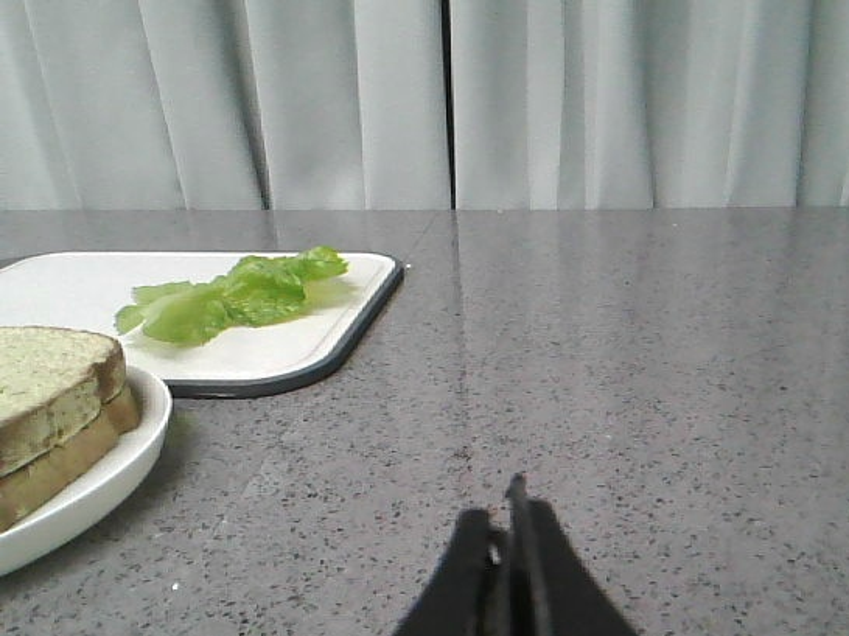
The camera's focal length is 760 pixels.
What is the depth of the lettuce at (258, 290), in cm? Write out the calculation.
Actual span ≈ 13.9 cm
Endpoints: (116, 330), (347, 266)
Span in the image = √((347 - 116)² + (330 - 266)²) = 240 px
Depth = focal length · actual span / span in the image = 760 · 13.9 / 240 = 44.0 cm
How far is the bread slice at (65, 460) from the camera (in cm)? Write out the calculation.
Actual span ≈ 1.5 cm
Endpoints: (55, 446), (77, 476)
Span in the image = √((77 - 55)² + (476 - 446)²) = 37 px
Depth = focal length · actual span / span in the image = 760 · 1.5 / 37 = 30.8 cm
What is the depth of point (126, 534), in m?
0.285
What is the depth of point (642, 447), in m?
0.332
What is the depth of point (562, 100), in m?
0.724
